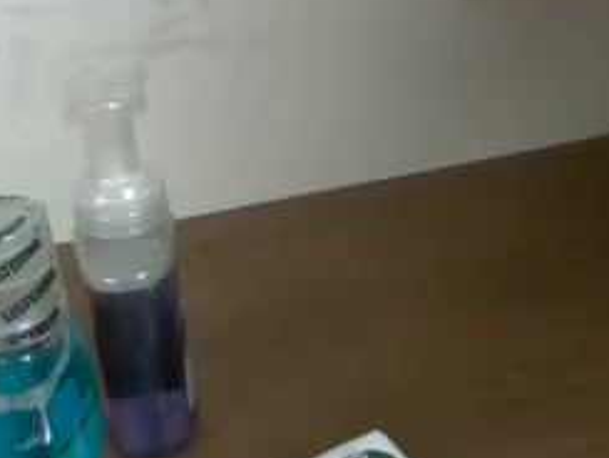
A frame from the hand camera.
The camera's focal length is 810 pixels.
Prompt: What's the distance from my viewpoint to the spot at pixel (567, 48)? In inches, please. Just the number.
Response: 26

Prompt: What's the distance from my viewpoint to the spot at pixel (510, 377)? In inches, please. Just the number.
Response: 17

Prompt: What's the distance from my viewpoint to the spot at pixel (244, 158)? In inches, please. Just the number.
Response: 25

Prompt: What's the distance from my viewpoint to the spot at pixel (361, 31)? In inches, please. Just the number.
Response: 24

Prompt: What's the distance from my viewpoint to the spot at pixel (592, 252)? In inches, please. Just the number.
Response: 22

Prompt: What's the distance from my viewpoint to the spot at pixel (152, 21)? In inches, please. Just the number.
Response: 22

